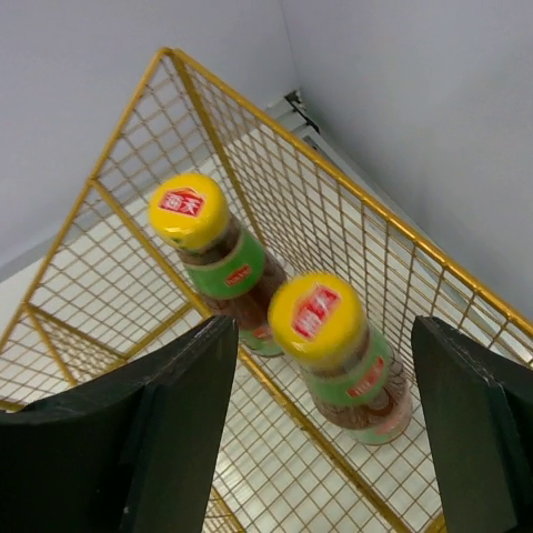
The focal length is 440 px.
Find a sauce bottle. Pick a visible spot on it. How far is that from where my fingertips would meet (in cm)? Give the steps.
Where the fingertips would meet: at (322, 326), depth ≈ 14.9 cm
Sauce bottle: at (235, 277), depth ≈ 21.9 cm
Ahead = object depth - fingertip depth = 21.9 - 14.9 = 7.0 cm
Right of the fingertips ≈ -4.3 cm
Down from the fingertips ≈ -1.5 cm
Distance = √(ahead² + right² + down²) = √(7.0² + (-4.3)² + (-1.5)²) = 8.4 cm
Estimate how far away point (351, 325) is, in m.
0.148
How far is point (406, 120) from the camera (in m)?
0.385
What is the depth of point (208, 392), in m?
0.118
